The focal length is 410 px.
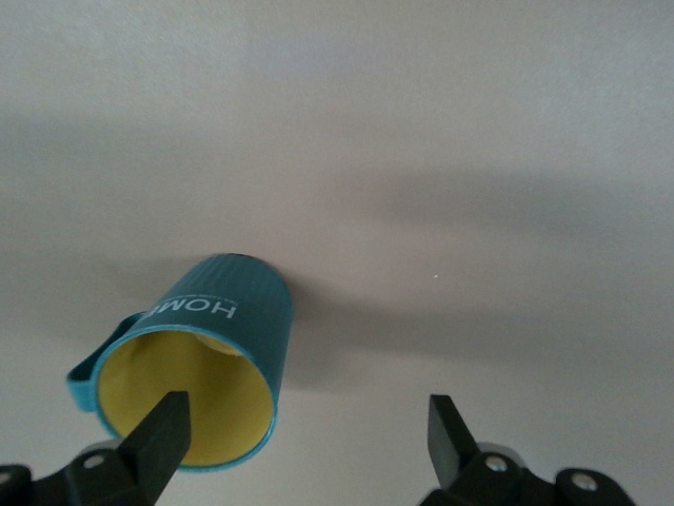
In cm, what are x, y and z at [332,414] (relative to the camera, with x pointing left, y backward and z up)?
(0.5, -29.9, -11.8)

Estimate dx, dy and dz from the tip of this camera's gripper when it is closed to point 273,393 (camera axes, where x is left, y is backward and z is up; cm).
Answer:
(1.9, -1.8, -0.2)

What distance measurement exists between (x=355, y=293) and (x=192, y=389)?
11.6 centimetres

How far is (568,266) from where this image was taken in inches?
10.00

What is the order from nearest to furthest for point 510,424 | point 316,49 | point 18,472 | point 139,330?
point 18,472
point 139,330
point 316,49
point 510,424

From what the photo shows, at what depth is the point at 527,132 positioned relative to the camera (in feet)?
0.746

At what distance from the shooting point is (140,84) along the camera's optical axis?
22.5 cm

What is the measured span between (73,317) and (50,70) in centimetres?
15.7

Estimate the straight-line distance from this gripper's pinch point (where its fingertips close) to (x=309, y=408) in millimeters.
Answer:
144

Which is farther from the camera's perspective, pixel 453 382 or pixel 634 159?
pixel 453 382

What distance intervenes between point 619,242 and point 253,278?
8.76 inches

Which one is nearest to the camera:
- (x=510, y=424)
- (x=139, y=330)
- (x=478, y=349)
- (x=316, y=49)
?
(x=139, y=330)

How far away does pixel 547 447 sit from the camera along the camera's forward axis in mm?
304

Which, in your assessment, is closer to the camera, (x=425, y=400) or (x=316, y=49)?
(x=316, y=49)

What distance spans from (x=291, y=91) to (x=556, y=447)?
0.312m

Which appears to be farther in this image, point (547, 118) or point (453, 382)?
point (453, 382)

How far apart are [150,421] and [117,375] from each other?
8.8 centimetres

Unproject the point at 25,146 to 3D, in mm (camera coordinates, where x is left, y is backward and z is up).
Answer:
(185, -238, 64)

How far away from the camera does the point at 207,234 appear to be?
0.254 m

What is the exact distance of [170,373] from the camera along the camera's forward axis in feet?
0.792

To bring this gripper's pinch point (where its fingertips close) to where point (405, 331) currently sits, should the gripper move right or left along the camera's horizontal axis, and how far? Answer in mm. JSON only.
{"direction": "right", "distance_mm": 55}

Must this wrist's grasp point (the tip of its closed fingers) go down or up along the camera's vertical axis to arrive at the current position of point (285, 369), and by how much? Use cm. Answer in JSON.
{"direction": "down", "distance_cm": 2.1}

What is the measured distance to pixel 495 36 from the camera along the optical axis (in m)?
0.211

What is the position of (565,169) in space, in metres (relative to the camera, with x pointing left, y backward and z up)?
(-0.130, -0.234, 0.049)

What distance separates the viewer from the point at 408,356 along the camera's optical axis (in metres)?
0.280

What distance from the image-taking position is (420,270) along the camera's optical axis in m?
0.258

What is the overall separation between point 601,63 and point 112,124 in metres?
0.272
